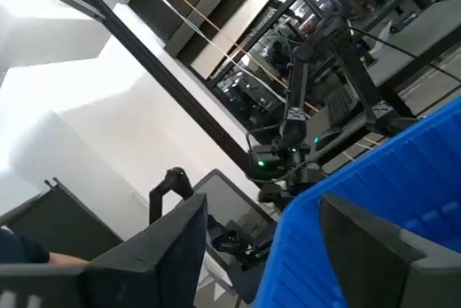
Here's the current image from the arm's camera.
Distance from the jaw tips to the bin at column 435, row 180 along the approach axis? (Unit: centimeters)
roughly 31 centimeters
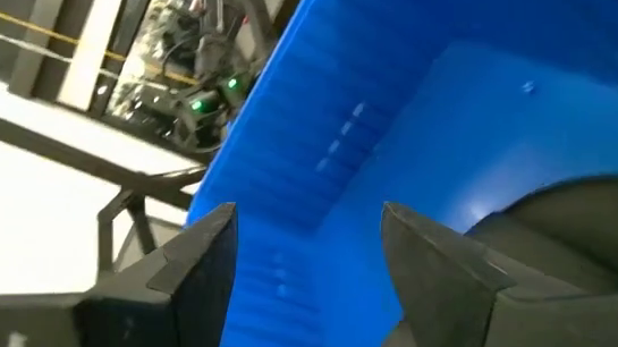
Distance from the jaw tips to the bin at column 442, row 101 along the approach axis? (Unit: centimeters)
roughly 36 centimeters
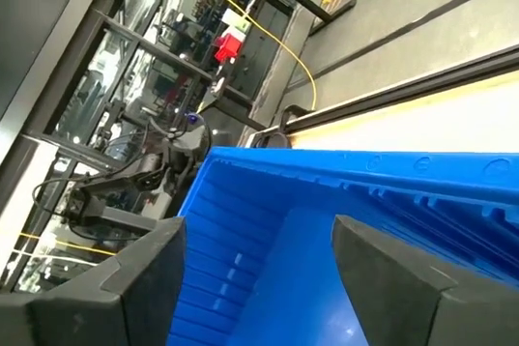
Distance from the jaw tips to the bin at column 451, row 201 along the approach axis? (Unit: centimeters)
roughly 3 centimeters
